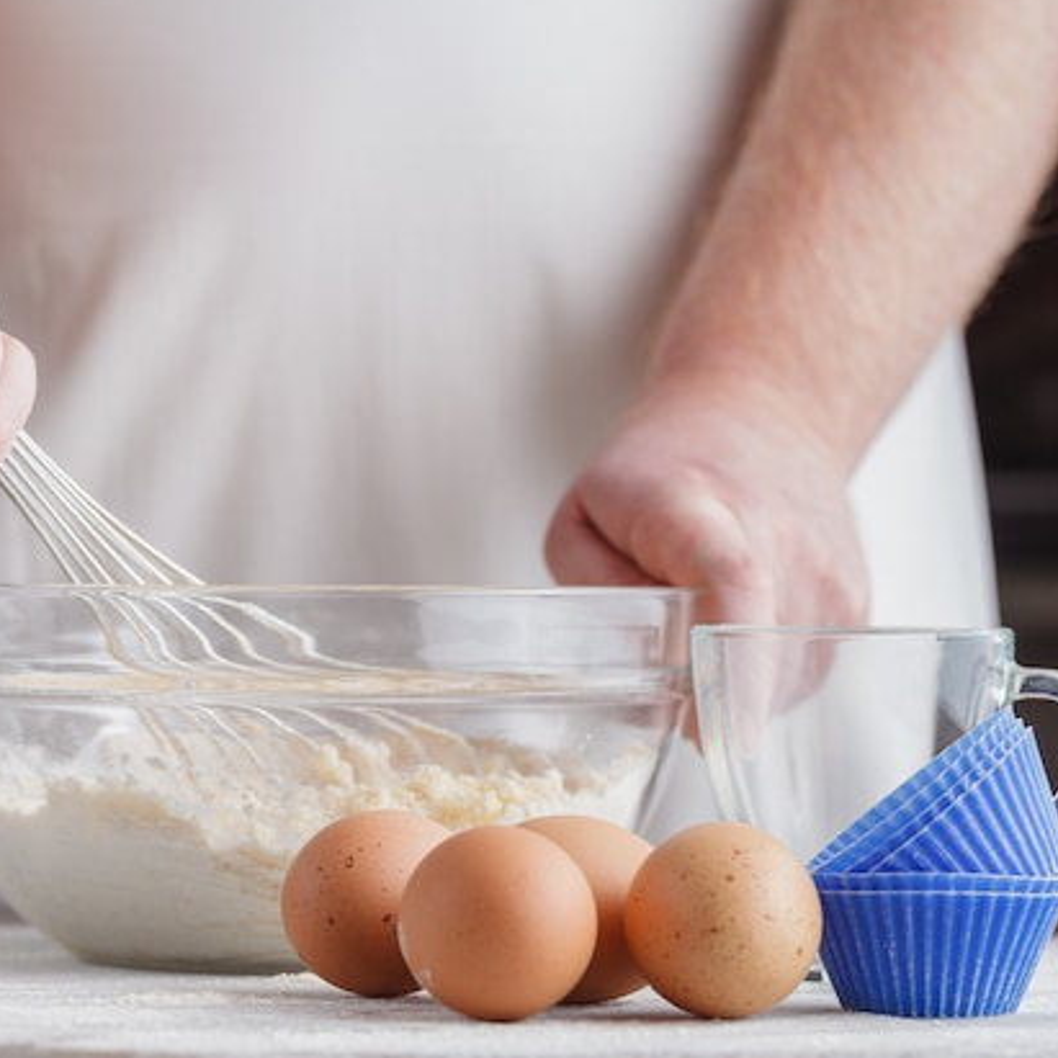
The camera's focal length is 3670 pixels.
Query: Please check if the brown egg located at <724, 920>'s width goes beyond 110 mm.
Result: no
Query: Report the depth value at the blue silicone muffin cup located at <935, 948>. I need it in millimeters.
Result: 868 mm
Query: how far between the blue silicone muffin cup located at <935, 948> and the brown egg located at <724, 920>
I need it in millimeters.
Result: 59 mm
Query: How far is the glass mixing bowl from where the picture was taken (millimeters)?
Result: 970 mm
